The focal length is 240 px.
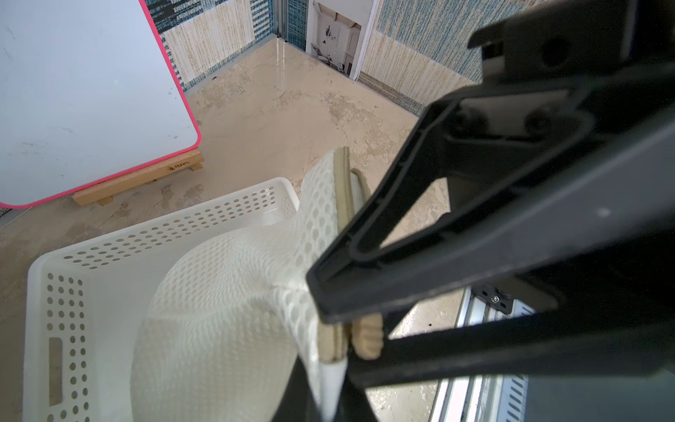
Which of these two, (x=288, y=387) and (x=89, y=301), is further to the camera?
(x=89, y=301)

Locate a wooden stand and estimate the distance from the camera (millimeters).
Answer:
(142,178), 382 millimeters

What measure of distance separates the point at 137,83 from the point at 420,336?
410mm

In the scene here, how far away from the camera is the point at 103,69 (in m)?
0.28

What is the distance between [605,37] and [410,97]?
0.67m

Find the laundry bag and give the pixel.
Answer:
(219, 311)

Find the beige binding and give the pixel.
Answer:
(343, 182)

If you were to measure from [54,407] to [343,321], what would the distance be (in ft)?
1.28

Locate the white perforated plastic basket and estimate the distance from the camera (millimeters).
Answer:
[109, 240], 309 millimeters

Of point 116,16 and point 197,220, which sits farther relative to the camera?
point 197,220

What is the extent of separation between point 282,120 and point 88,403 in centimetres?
52.7

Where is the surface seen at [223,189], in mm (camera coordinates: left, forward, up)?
(197, 454, 27)

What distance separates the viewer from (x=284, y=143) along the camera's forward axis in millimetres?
528

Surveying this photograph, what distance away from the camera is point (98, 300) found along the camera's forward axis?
13.35 inches

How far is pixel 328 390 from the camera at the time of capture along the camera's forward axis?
0.206ft

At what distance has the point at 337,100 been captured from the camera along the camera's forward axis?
61.9 cm

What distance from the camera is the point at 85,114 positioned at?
0.30 metres

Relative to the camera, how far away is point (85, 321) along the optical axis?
1.050ft

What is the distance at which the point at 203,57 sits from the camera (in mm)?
569

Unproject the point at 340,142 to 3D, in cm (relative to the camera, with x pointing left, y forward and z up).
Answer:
(-3.4, 55.5, 13.7)

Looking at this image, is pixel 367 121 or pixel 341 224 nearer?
pixel 341 224
